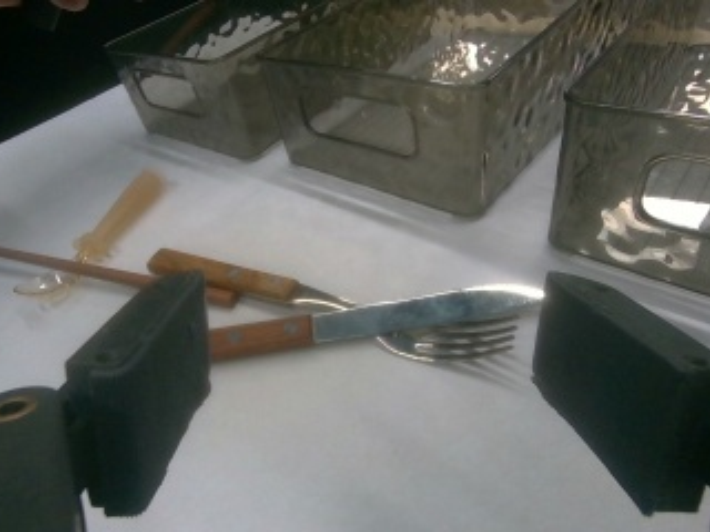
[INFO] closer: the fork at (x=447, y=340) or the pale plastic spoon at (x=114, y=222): The fork
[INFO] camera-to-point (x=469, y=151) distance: 23.8 centimetres
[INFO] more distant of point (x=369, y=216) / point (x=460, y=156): Point (x=369, y=216)
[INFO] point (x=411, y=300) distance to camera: 21.8 centimetres
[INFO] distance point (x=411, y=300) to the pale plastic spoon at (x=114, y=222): 21.1 centimetres
